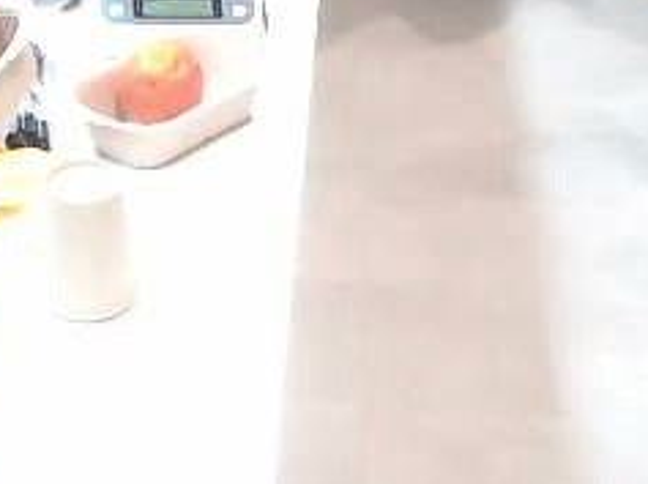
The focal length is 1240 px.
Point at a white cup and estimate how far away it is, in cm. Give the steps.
Position in the image: (88, 244)
Opposite edges: (78, 162), (100, 322)
Size in the image = sqrt((100 - 78)^2 + (322 - 162)^2) = 162 px
Physical size: about 11.5 cm
Distance = focal length * physical size / size in the image = 1240 * 11.5 / 162 = 88.0 cm
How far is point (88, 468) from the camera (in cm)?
76.8
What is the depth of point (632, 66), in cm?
300.5
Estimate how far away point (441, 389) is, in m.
2.046
